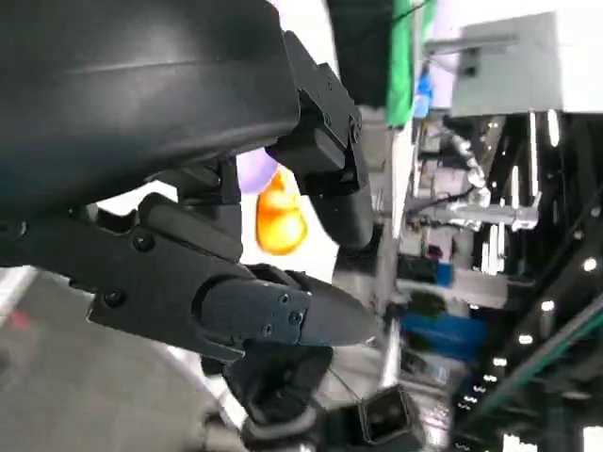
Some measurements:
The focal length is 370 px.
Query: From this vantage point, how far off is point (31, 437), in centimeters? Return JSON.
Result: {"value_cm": 87.5}
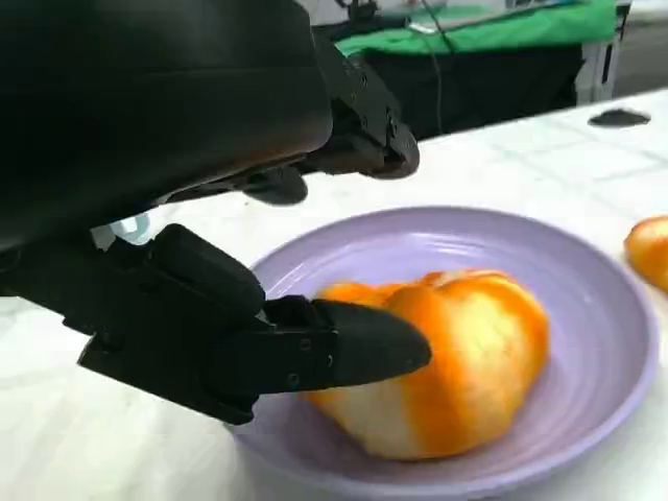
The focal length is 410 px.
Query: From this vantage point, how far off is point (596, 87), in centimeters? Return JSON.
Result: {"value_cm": 78.2}
